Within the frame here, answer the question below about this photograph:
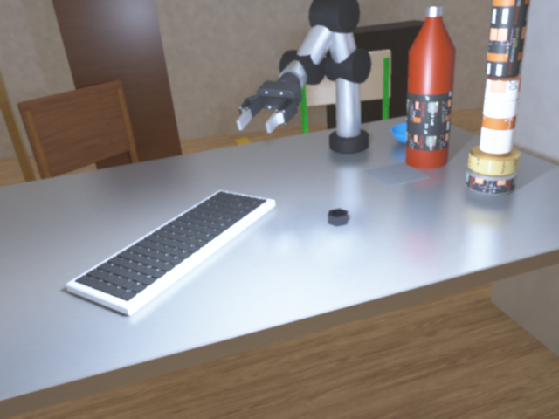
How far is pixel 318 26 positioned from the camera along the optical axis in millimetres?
1000

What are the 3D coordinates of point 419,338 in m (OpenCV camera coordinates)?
(0.490, 0.450, 1.659)

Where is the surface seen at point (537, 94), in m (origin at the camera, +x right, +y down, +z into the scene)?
(0.760, -0.338, 1.398)

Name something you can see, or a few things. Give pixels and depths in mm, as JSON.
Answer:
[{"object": "bottle", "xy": [430, 93], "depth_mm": 926}]

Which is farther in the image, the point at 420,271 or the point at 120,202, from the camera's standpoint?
the point at 120,202

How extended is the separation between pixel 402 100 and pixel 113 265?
2.924 m

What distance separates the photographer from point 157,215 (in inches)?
35.36

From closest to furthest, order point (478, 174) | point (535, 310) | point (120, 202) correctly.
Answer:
point (478, 174)
point (120, 202)
point (535, 310)

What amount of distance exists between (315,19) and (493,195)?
504 mm

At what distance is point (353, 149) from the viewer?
3.642ft

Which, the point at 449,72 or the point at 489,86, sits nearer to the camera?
the point at 489,86

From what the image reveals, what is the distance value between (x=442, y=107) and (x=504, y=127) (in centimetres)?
15.2

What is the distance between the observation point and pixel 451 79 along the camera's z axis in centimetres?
92.4

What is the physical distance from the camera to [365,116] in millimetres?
3250

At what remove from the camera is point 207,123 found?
408.9 centimetres

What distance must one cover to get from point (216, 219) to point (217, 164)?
13.05 inches

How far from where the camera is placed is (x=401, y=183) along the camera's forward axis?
932 mm

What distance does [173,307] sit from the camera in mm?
631
